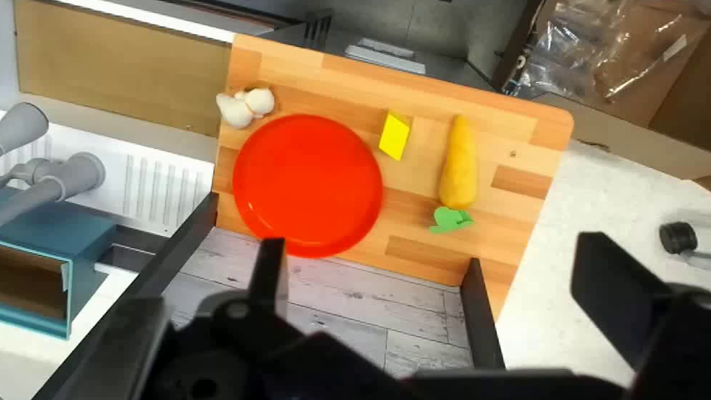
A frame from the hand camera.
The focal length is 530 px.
How far into the scene is the spot at x=630, y=95, counting from the camera in metres? Format: JSON -> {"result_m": 1.115}
how far away is the spot at x=658, y=151 from the camera in this shot
Measure in metres. Format: JSON -> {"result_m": 0.850}
The spot at x=333, y=349 closer than 0.2 m to the lens? Format: JSON -> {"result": true}
Which has the larger distance to the camera, the spot at x=286, y=108 or the spot at x=704, y=30? Format: JSON -> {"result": "spot at x=704, y=30"}
Is the spot at x=406, y=43 less than 0.9 m from the camera? Format: JSON -> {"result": false}
